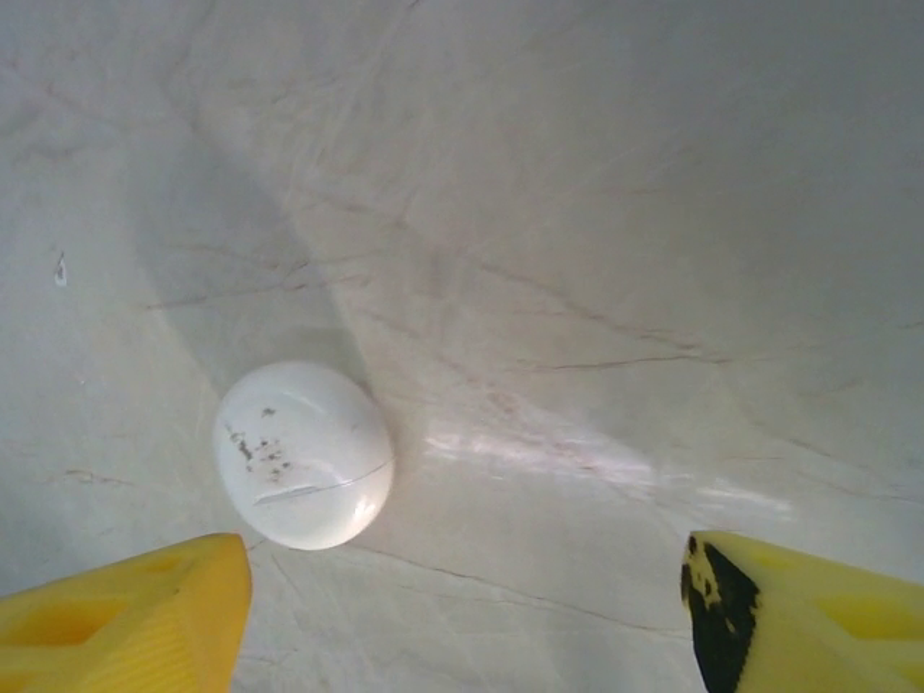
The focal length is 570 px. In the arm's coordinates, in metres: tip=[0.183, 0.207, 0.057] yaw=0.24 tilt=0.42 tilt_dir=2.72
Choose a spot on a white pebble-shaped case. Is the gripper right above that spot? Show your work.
White pebble-shaped case: pixel (305, 454)
Going straight down, the gripper lands at: (528, 455)
Offset right in the picture ≈ -0.050 m
Offset up in the picture ≈ 0.002 m
Picture right, in the arm's axes = (cos(yaw), sin(yaw)) = (cos(0.24), sin(0.24)) = (0.971, 0.238)
Picture up, in the arm's axes = (-sin(yaw), cos(yaw)) = (-0.238, 0.971)
Move = offset right × picture right + offset up × picture up = -0.050 × (0.971, 0.238) + 0.002 × (-0.238, 0.971) = (-0.049, -0.010) m
Goal = tip + move = (0.183, 0.207) + (-0.049, -0.010) = (0.134, 0.197) m
Distance to move = √((-0.049)² + (-0.010)²) = 0.050 m
Lined up (within 0.02 m)? 0.050 ≥ 0.02, so no
